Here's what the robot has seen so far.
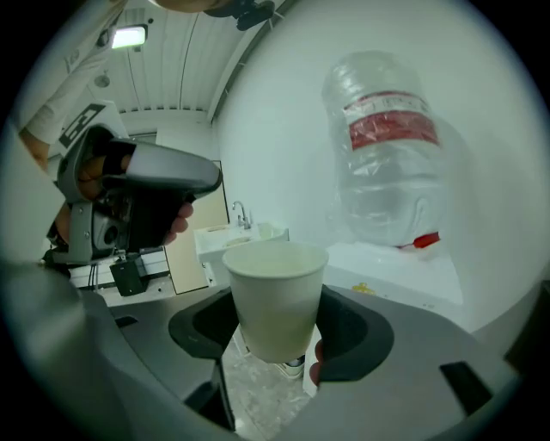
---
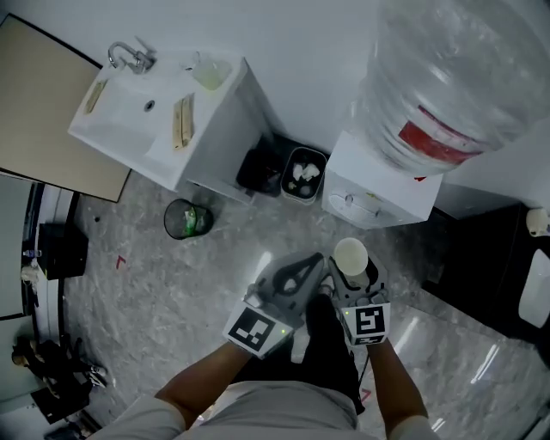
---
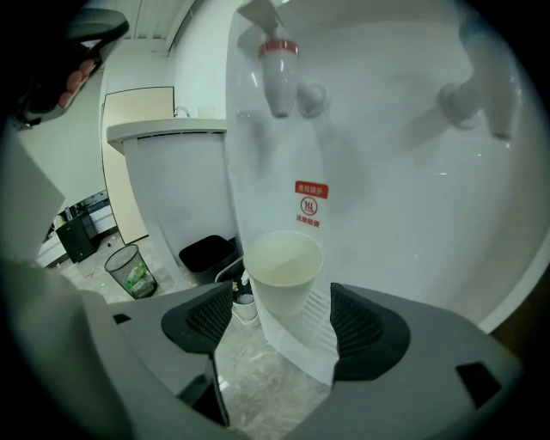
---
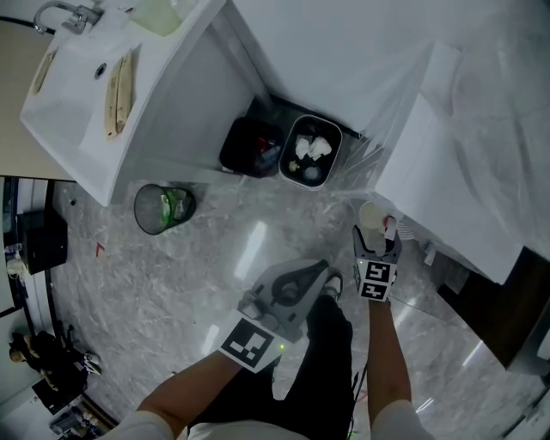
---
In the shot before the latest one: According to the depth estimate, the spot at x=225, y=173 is 60.8 centimeters from the camera.
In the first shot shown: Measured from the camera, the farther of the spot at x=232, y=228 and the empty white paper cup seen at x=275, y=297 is the spot at x=232, y=228.
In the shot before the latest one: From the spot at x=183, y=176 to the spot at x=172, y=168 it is 5.5 centimeters.
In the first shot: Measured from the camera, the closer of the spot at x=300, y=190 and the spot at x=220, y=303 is the spot at x=220, y=303.
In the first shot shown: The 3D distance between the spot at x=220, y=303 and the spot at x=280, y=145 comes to 82.0 centimeters.
